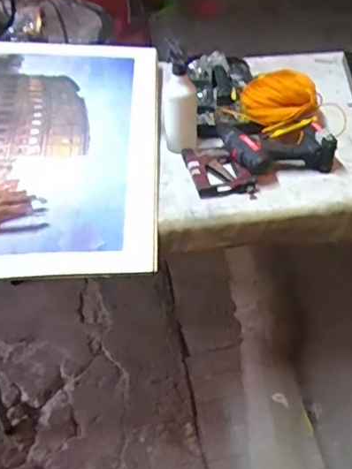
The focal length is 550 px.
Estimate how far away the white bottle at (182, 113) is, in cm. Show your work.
Edge pixels: (179, 75), (179, 153)
Physical size across the line of sight ≈ 17.1 cm
Size in pixels = 153 − 75 = 78 px
Depth = focal length × physical size / size in pixels = 550 × 17.1 / 78 = 120.6 cm
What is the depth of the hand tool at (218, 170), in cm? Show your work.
Edge pixels: (182, 151), (255, 197)
Physical size across the line of sight ≈ 18.4 cm
Size in pixels = √((255 − 182)² + (197 − 151)²) = 86 px
Depth = focal length × physical size / size in pixels = 550 × 18.4 / 86 = 117.7 cm
